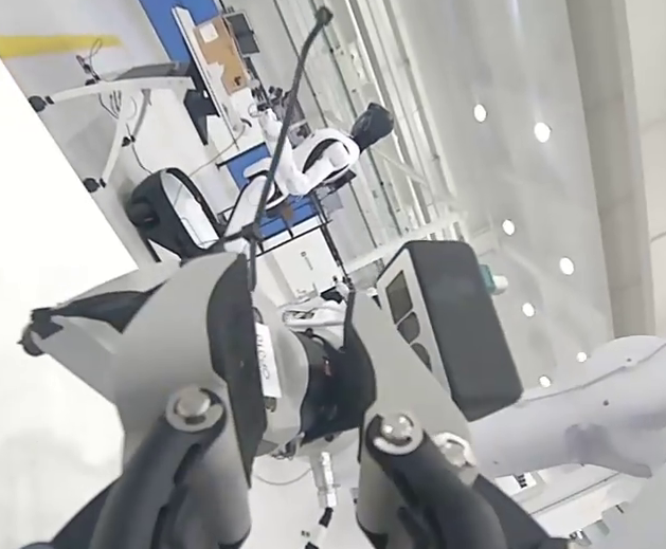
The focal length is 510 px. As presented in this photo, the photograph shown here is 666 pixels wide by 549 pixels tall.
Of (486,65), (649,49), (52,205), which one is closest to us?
(52,205)

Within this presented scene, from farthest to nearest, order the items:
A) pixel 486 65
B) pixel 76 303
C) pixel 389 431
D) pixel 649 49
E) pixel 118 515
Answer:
pixel 486 65 → pixel 649 49 → pixel 76 303 → pixel 389 431 → pixel 118 515

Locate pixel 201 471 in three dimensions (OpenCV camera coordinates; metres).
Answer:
(-0.022, 0.032, 0.080)

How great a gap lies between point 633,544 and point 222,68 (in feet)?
7.355

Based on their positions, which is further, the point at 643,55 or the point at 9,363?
the point at 643,55

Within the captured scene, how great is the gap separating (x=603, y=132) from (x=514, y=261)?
1878 mm

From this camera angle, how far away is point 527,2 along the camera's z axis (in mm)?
4860

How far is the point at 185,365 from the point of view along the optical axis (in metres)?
0.097

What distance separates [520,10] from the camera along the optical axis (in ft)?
16.218

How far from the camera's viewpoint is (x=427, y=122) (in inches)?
243.54

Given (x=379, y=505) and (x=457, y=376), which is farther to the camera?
(x=457, y=376)

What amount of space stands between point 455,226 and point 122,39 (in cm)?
426.4

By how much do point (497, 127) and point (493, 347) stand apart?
629.8cm

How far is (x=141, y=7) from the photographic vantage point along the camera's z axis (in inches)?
192.90

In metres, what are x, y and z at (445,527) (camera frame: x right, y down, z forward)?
(0.016, 0.036, 0.071)

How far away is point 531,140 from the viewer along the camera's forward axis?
5667mm

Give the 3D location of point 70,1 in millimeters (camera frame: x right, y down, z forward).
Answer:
(-1733, -1808, 3254)

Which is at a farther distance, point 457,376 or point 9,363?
point 9,363

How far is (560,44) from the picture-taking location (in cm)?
485.8

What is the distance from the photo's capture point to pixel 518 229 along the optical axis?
20.528ft

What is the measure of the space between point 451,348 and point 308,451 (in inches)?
5.01

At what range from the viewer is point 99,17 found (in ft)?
12.172

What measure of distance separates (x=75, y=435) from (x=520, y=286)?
21.443ft
